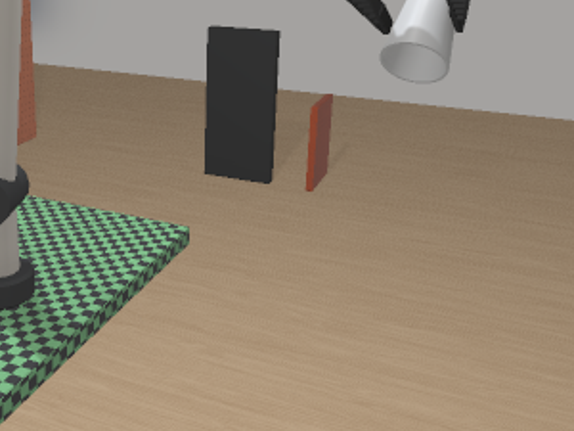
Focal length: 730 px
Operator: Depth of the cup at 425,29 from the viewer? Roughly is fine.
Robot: 2 ft
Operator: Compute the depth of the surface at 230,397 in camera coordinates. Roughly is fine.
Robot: 6 ft
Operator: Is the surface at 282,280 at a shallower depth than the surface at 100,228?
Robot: No
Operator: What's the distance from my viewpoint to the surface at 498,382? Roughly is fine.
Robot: 7 ft
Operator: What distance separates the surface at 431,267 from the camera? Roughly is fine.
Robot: 9 ft
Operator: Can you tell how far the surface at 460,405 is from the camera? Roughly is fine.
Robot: 7 ft
